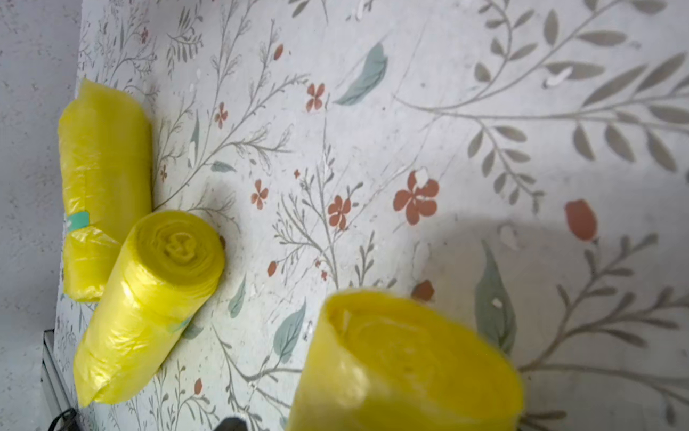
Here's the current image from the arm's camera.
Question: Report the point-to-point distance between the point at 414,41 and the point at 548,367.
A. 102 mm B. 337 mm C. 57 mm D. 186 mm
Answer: A. 102 mm

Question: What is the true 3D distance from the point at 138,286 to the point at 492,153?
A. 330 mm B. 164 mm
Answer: B. 164 mm

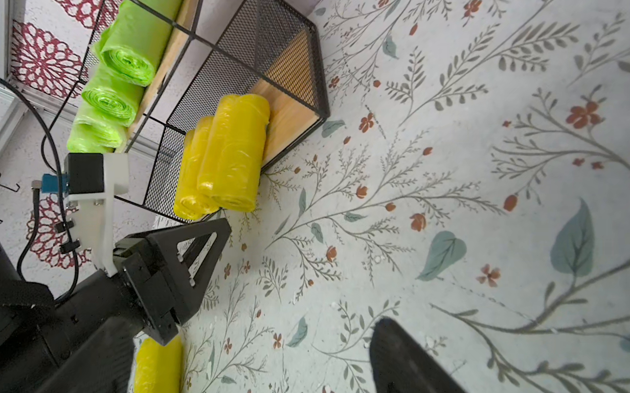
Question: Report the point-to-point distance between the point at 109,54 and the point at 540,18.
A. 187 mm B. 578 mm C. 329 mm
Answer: C. 329 mm

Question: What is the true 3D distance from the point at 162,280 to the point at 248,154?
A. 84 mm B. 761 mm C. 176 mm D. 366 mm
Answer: C. 176 mm

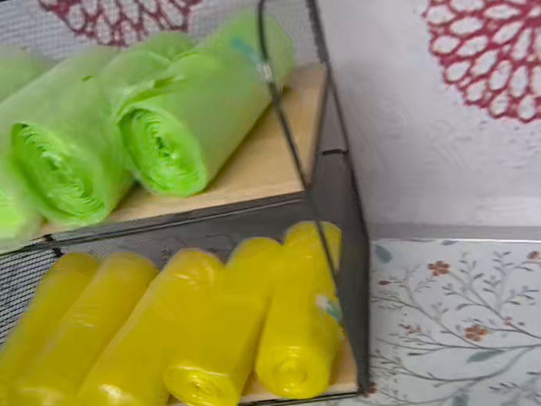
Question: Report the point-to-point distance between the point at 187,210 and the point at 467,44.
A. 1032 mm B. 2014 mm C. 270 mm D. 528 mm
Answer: C. 270 mm

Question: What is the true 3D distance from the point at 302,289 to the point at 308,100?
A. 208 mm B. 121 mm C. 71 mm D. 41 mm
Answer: B. 121 mm

